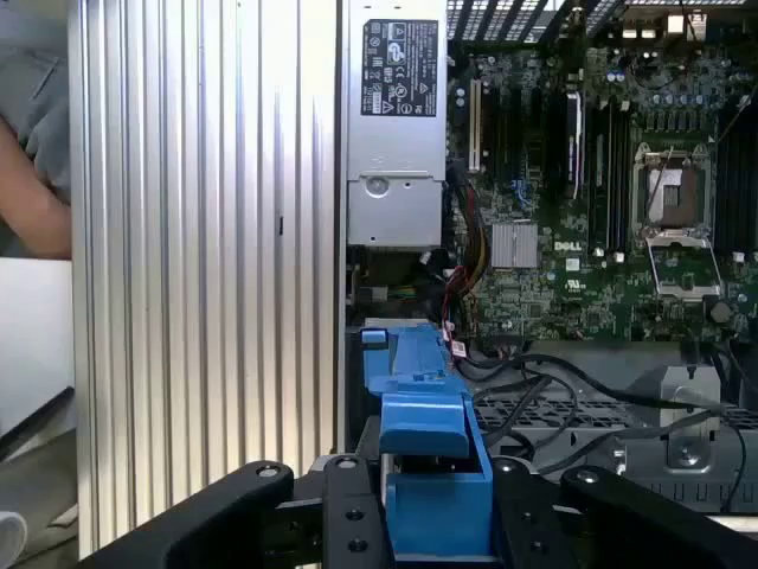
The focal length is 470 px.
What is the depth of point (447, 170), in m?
0.401
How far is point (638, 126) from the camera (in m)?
0.449
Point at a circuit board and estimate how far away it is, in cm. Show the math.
Position in the image: (585, 287)
Edges: (603, 49), (603, 338)
Span in the image = 338 - 49 = 289 px
Actual span ~ 27.9 cm
Depth = focal length * actual span / span in the image = 470 * 27.9 / 289 = 45.4 cm
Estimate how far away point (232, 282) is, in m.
0.478
